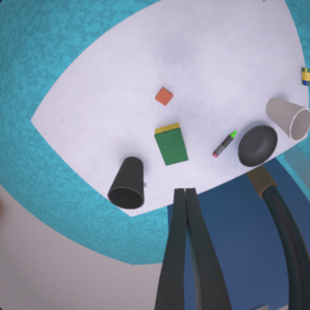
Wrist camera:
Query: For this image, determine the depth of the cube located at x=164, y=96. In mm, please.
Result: 245 mm
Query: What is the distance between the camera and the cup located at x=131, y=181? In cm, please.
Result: 27.9 cm
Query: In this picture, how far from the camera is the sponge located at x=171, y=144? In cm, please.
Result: 29.5 cm
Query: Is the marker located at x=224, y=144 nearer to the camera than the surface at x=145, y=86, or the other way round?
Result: the surface at x=145, y=86
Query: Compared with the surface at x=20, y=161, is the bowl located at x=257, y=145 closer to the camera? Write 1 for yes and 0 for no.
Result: 1
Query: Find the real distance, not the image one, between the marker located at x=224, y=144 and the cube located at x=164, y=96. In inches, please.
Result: 7.2 in
